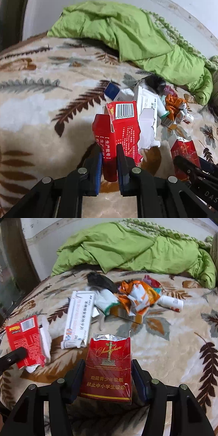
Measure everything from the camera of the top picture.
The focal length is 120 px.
1. In this photo, does the torn red box at (119, 131) lie less than 300 millimeters from the point the shot was taken from?
[1] No [2] Yes
2
2. what is distance of the spot at pixel (206, 152) to the camera
[1] 436 millimeters [2] 257 millimeters [3] 151 millimeters [4] 89 millimeters
2
3. How far away does the spot at pixel (44, 133) sit from the point where this was shot?
[1] 245 millimeters [2] 383 millimeters [3] 156 millimeters
3
4. distance from camera to the spot at pixel (38, 48)?
[1] 2951 millimeters [2] 1495 millimeters [3] 758 millimeters [4] 384 millimeters
4
5. I'm wondering how far the torn red box at (119, 131) is from the spot at pixel (38, 48).
[1] 493 millimeters [2] 780 millimeters
1
